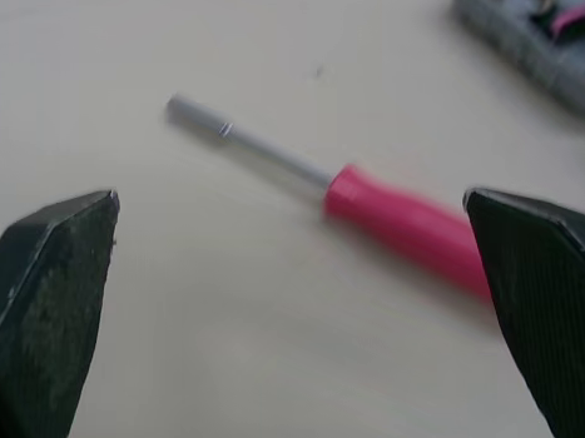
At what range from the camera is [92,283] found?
8.2cm

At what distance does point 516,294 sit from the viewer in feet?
0.264

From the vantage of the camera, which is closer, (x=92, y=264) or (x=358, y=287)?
(x=92, y=264)

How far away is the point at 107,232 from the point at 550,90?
0.682ft

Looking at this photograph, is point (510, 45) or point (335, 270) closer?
point (335, 270)

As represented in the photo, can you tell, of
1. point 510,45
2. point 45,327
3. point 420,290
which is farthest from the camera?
point 510,45

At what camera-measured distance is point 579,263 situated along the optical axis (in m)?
0.066

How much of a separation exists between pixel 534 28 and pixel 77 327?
0.249 m

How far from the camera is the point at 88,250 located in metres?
0.080

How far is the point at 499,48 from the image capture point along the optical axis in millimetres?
243

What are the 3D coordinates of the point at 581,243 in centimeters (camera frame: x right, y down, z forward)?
(3.9, 0.3, 6.7)

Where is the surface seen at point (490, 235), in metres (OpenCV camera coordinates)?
(0.035, 0.003, 0.089)

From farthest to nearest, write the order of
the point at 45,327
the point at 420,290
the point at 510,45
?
the point at 510,45
the point at 420,290
the point at 45,327

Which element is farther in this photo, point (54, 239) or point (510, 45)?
point (510, 45)

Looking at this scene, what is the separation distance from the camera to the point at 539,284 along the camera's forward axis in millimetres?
75

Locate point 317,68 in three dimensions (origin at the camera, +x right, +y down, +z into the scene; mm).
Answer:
(11, -70, 224)

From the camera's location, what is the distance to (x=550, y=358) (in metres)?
0.073

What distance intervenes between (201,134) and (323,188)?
0.057 m

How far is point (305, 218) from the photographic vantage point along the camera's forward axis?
0.584 ft

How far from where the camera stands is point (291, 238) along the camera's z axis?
173 mm

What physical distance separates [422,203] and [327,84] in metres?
0.077
